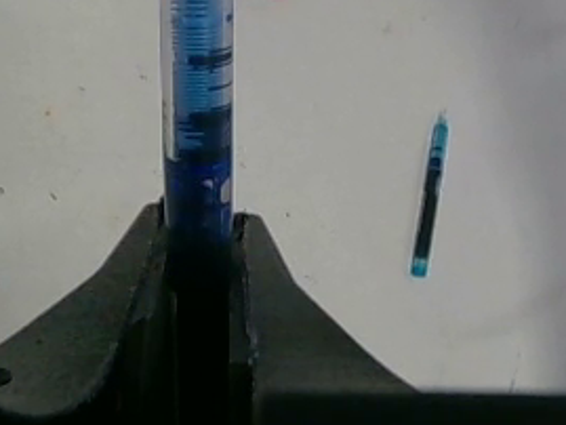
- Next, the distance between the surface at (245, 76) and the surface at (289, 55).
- 1.6 in.
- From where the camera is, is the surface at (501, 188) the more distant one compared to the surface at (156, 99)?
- Yes.
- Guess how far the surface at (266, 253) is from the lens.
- 4.8 in.
